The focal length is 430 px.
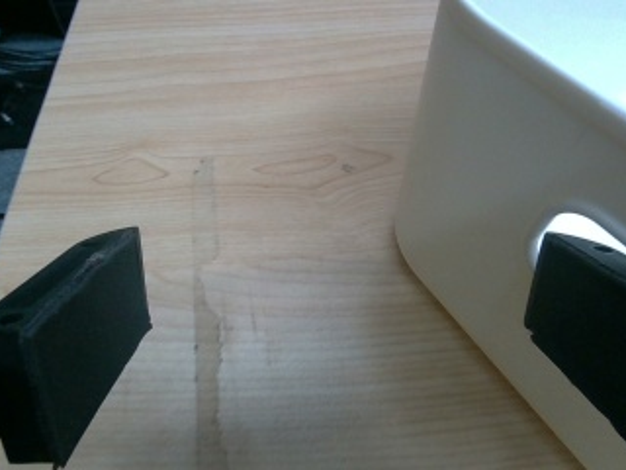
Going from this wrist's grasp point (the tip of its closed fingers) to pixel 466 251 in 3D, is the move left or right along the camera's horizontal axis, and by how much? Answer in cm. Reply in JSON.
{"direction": "right", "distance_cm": 3.7}

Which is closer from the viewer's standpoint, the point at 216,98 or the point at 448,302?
the point at 448,302

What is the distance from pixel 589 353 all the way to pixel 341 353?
0.076 meters

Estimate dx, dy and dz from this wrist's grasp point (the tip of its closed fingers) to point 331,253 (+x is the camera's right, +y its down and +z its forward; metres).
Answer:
(0.002, -0.001, 0.049)

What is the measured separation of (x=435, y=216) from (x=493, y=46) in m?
0.052

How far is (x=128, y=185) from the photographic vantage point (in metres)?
0.178

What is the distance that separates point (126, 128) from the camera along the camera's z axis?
0.653 feet

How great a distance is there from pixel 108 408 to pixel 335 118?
0.509ft

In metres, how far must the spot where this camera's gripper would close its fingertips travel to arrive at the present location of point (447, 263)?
0.039

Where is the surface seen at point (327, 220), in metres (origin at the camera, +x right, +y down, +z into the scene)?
(0.006, -0.006, 0.172)

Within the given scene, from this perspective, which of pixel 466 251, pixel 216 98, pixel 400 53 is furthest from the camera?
pixel 400 53

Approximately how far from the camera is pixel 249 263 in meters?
0.159

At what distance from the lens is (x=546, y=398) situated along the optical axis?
0.111 metres

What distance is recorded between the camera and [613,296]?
0.075 meters

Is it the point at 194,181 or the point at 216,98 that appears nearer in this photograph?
the point at 194,181

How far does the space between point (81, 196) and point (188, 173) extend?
1.78 inches

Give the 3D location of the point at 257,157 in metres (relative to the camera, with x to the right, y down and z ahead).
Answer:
(-0.025, -0.035, 0.191)

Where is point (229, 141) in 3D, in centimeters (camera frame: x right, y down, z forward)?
(-3.9, -4.3, 19.6)

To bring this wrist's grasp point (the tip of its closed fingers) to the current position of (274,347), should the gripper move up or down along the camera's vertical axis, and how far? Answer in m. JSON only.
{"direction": "down", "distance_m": 0.030}

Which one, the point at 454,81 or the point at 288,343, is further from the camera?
the point at 288,343

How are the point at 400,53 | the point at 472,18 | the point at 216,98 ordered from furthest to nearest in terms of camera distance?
1. the point at 400,53
2. the point at 216,98
3. the point at 472,18

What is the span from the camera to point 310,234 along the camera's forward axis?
6.60 inches

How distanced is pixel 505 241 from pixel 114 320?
0.088m

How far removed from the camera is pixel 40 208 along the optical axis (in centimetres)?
16.9

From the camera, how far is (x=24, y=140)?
39.17 inches

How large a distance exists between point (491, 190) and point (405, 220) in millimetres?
49

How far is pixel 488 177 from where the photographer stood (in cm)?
9.9
